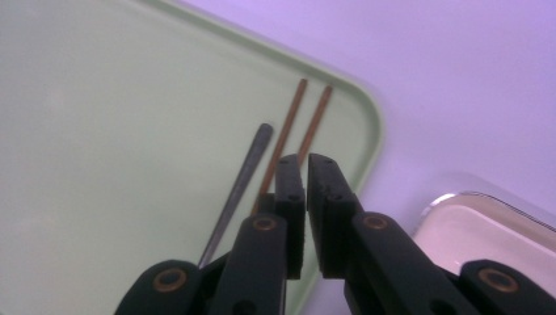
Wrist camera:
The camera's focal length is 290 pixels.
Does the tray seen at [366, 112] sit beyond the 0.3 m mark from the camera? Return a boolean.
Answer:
false
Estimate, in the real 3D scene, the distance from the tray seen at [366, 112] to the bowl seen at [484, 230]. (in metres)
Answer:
Measured in 3D, the distance from the tray seen at [366, 112] to the bowl seen at [484, 230] is 0.104 m.
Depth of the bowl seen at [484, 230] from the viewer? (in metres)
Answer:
The bowl seen at [484, 230] has a depth from the camera of 0.178 m.
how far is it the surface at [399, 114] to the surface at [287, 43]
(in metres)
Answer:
From the surface at [399, 114] to the surface at [287, 43] it is 0.092 m.
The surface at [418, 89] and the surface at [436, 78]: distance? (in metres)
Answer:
Measured in 3D, the distance from the surface at [418, 89] to the surface at [436, 78] is 0.014 m.
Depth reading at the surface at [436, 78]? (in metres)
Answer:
The picture puts the surface at [436, 78] at a depth of 0.189 m.
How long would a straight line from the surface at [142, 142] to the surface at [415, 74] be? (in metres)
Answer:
The distance separating the surface at [142, 142] and the surface at [415, 74] is roughly 0.198 m.
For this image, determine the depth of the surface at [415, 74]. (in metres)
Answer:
The surface at [415, 74] appears at a camera distance of 0.191 m.
